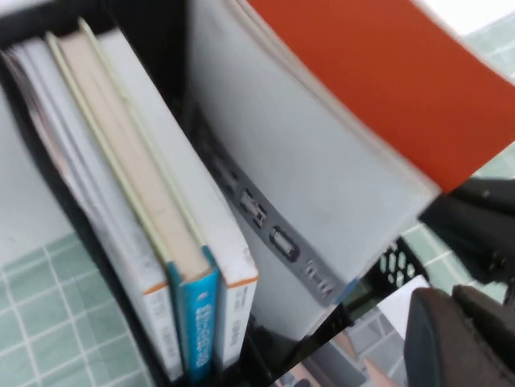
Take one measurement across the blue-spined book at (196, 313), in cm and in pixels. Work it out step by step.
Physical size: about 2.3 cm
Edge pixels: (176, 317), (215, 311)
Size in the image = sqrt((215 - 176)^2 + (317 - 311)^2) = 39 px
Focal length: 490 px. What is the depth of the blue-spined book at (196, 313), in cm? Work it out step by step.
Distance = focal length * physical size / size in the image = 490 * 2.3 / 39 = 28.9 cm
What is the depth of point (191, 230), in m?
0.265
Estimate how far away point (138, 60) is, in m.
0.322
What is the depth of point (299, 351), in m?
0.463
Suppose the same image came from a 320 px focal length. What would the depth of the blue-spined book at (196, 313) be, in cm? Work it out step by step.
Distance = focal length * physical size / size in the image = 320 * 2.3 / 39 = 18.9 cm
